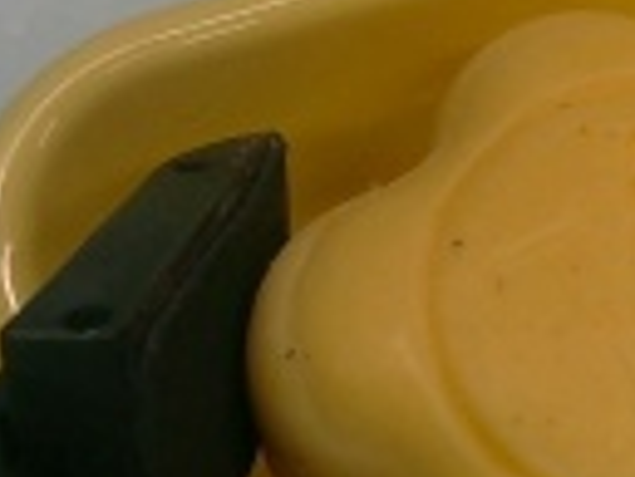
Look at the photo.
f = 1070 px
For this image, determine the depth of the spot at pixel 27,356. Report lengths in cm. around 6.9 cm
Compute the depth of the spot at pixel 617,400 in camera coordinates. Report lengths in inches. around 2.5 in
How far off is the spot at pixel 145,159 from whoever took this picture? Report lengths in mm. around 105 mm
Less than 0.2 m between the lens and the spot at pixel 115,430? yes
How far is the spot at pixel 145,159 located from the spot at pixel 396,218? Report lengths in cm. around 3.8 cm
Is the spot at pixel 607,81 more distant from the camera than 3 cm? yes
